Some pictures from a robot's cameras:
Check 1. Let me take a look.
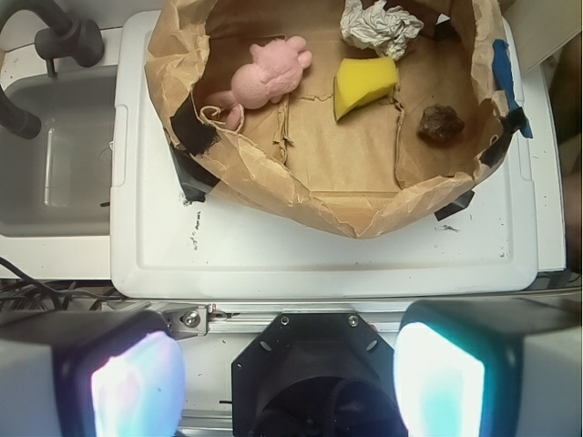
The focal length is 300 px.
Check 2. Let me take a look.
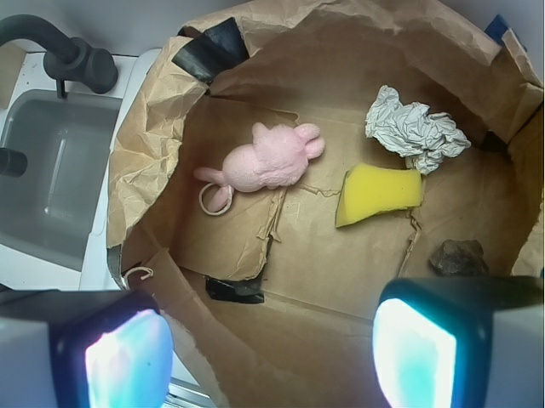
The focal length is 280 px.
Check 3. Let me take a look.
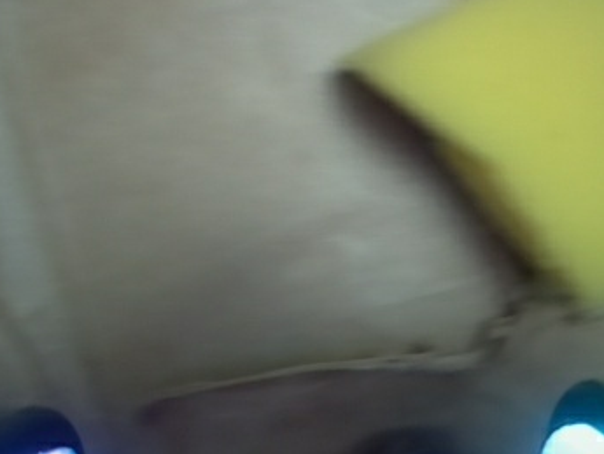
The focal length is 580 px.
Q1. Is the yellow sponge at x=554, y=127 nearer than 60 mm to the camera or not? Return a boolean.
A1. False

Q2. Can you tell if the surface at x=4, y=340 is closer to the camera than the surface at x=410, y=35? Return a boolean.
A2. False

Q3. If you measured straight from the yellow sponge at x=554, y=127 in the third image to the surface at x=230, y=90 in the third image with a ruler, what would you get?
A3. Approx. 61 mm

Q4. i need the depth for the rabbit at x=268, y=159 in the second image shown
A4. Approx. 200 mm

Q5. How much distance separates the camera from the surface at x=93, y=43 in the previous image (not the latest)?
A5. Approx. 279 mm

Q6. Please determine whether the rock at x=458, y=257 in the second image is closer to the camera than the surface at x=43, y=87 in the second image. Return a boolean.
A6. True

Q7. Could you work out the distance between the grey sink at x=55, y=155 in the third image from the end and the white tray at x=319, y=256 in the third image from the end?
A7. Approx. 378 mm

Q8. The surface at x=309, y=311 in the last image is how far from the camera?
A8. Approx. 120 mm

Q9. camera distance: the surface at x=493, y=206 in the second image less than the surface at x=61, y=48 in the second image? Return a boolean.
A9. True

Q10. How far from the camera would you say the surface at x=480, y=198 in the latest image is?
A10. Approx. 105 mm

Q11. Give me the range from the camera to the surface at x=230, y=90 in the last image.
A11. Approx. 116 mm

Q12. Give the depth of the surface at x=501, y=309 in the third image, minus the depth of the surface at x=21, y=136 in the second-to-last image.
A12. -216 mm

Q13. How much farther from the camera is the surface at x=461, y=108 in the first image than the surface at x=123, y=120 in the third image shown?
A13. 154 mm

